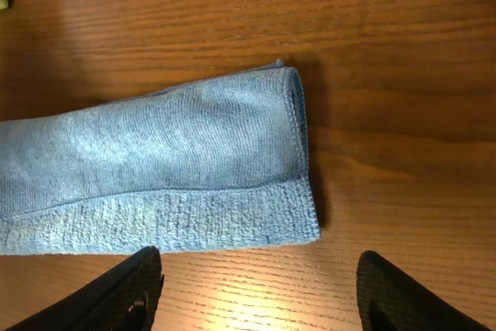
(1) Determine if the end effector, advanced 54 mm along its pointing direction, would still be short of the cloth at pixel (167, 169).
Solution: Yes
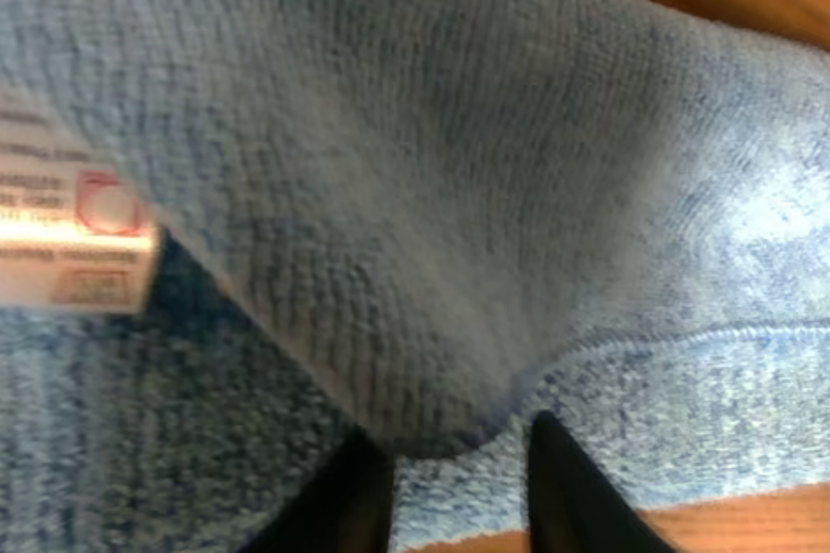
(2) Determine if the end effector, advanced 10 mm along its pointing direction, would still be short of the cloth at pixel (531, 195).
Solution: Yes
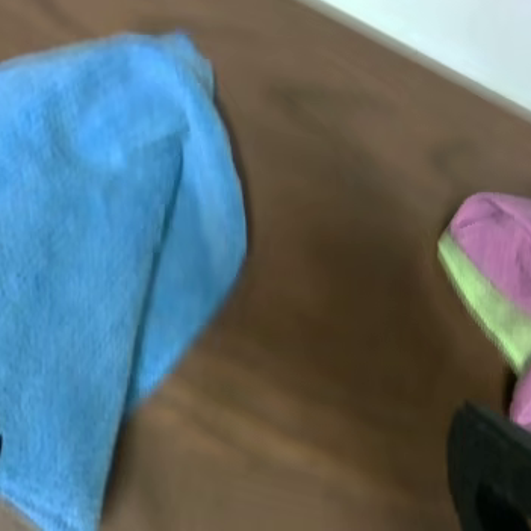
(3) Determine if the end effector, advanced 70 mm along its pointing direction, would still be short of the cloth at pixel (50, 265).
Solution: Yes
